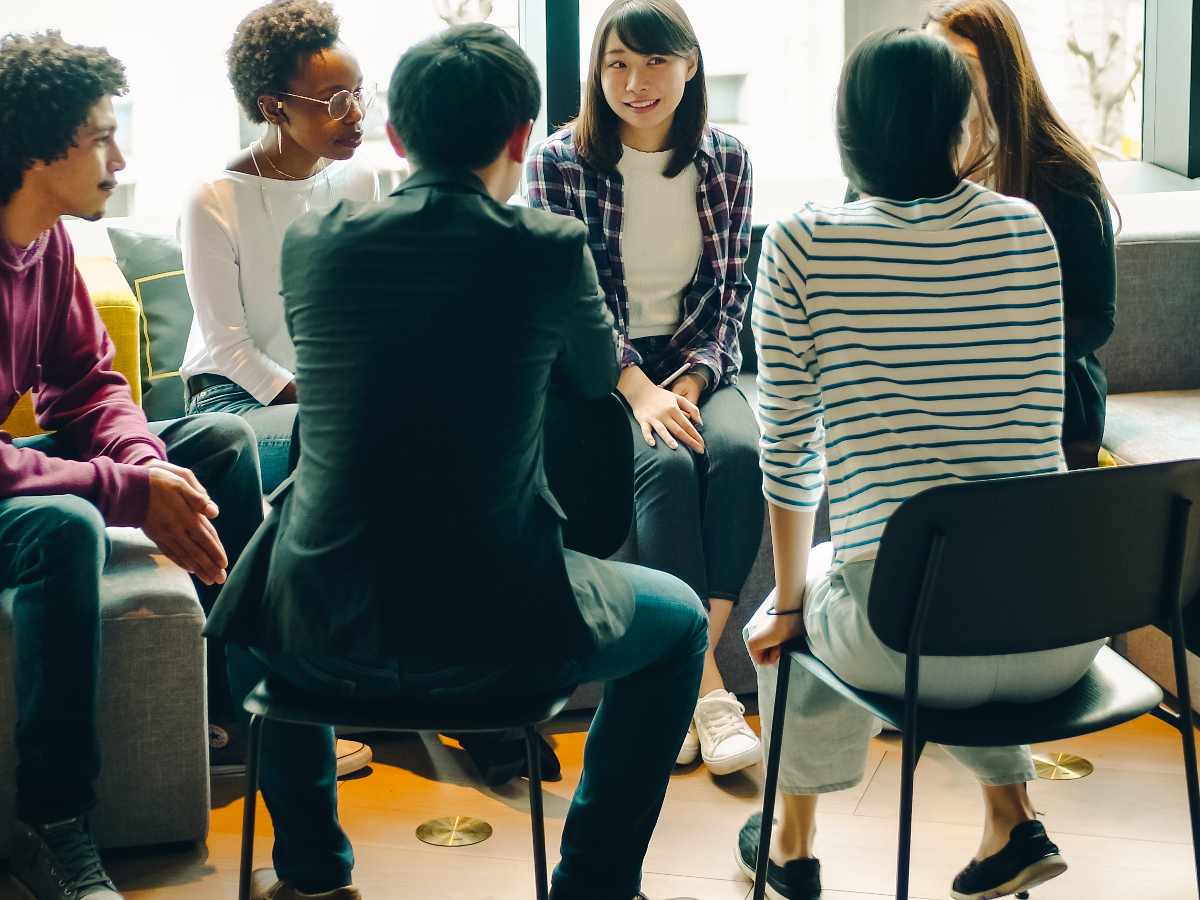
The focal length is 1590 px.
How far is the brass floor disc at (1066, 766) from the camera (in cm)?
261.3
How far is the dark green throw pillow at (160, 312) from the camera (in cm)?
308.6
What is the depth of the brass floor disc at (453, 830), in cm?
243.0
